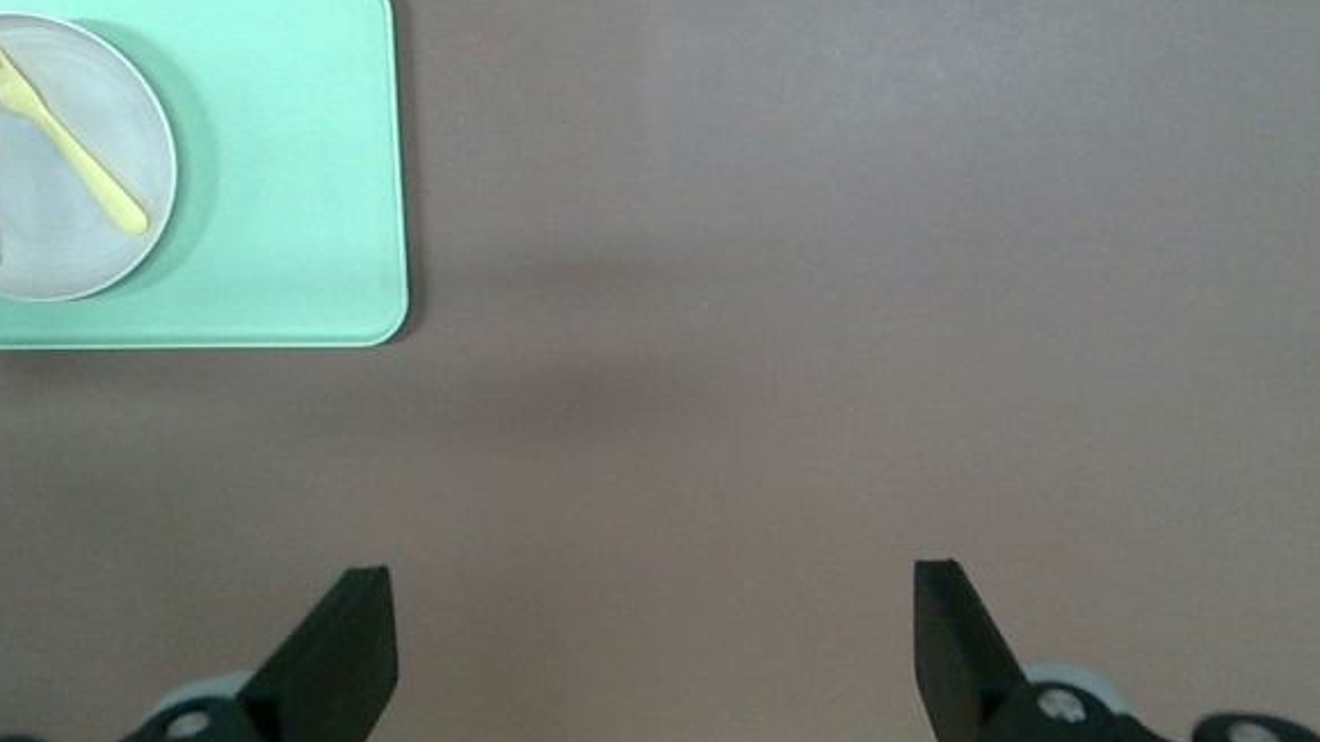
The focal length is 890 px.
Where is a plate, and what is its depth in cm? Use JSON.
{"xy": [58, 238], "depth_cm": 63.1}
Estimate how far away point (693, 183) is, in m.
0.621
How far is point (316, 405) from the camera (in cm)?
65.2
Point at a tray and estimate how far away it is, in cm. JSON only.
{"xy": [275, 158], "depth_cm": 62.2}
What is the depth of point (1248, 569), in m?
0.648
